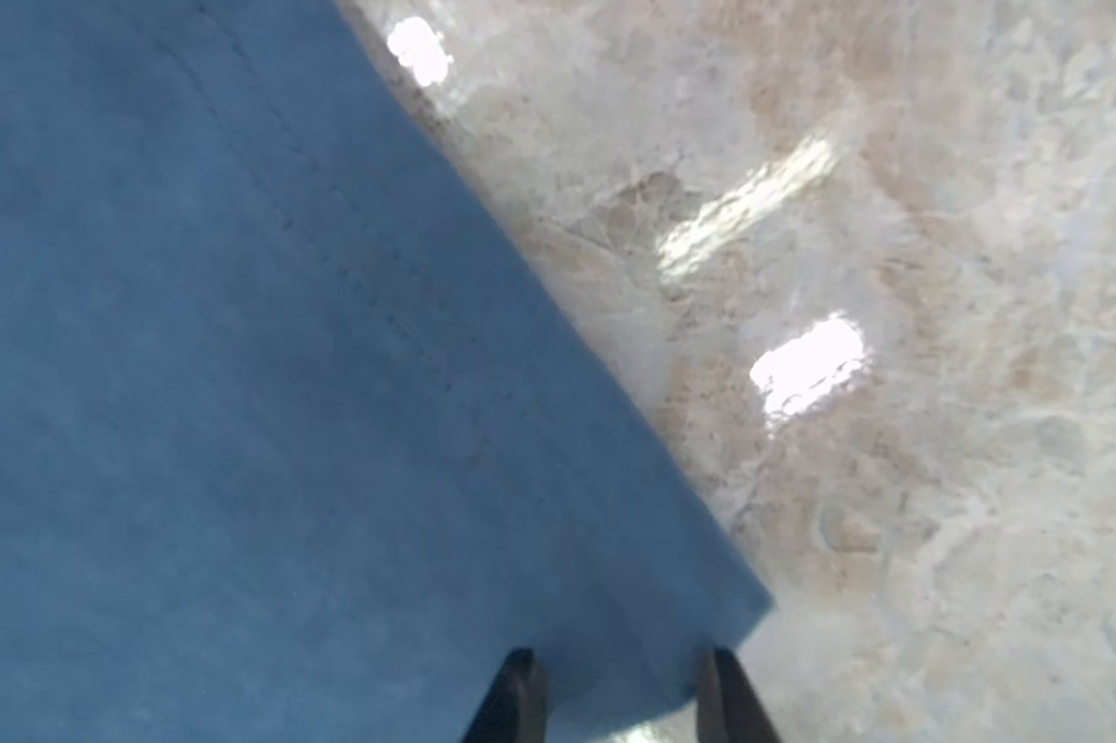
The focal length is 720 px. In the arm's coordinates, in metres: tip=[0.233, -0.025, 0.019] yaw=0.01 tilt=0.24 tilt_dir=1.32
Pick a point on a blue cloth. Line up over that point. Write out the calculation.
Blue cloth: pixel (143, 442)
Spot straight below the gripper: (635, 640)
Error right in the image ~ -0.064 m
Error up in the image ~ 0.030 m
Image right, in the arm's axes = (cos(yaw), sin(yaw)) = (cos(0.01), sin(0.01)) = (1.000, 0.010)
Image up, in the arm's axes = (-sin(yaw), cos(yaw)) = (-0.010, 1.000)
Move = error right * image right + error up * image up = -0.064 * (1.000, 0.010) + 0.030 * (-0.010, 1.000) = (-0.064, 0.029) m
Goal = tip + move = (0.233, -0.025) + (-0.064, 0.029) = (0.169, 0.004) m
Distance to move = sqrt((-0.064)**2 + 0.029**2) = 0.070 m
Lined up already (within 0.02 m)? 0.070 >= 0.02, so no
